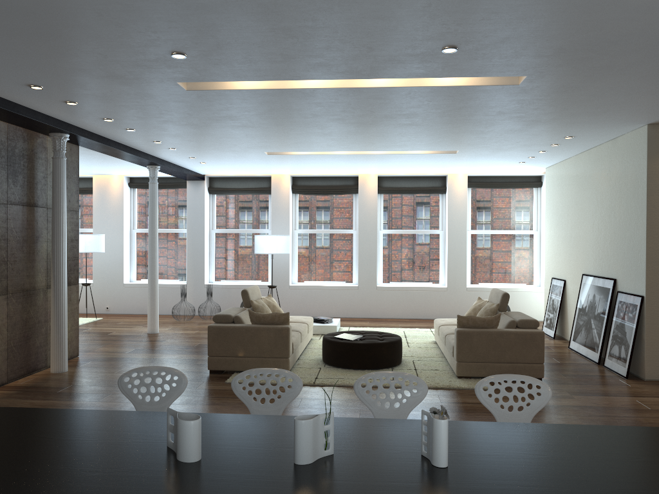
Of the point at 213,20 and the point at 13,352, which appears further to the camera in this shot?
the point at 13,352

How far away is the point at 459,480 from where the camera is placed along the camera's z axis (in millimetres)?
2098

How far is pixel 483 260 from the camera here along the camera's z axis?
12057 mm

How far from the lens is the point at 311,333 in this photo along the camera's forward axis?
9.05 metres

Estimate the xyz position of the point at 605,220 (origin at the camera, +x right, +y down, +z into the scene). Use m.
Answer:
(3.80, -0.36, 7.84)

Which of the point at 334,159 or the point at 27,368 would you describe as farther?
the point at 334,159

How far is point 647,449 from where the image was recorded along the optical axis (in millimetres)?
2429

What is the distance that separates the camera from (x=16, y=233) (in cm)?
650

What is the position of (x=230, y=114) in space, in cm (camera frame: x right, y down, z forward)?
(-109, -146, 625)

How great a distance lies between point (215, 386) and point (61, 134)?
3553 millimetres

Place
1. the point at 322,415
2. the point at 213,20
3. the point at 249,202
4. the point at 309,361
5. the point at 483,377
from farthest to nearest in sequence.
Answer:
1. the point at 249,202
2. the point at 309,361
3. the point at 483,377
4. the point at 213,20
5. the point at 322,415

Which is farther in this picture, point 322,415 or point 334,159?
point 334,159

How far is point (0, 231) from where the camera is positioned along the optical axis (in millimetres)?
6228

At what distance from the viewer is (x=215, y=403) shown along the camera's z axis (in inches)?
222

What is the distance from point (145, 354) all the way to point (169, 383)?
497 centimetres

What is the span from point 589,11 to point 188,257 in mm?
10067

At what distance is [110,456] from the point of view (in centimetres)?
232

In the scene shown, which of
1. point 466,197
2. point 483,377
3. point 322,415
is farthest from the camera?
point 466,197

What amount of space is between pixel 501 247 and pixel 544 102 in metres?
6.70

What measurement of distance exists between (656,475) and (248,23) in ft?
10.6

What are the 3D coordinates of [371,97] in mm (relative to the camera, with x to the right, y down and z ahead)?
(405, -1439, 5488)

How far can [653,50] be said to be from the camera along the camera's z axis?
411cm

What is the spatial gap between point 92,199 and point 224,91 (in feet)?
28.4
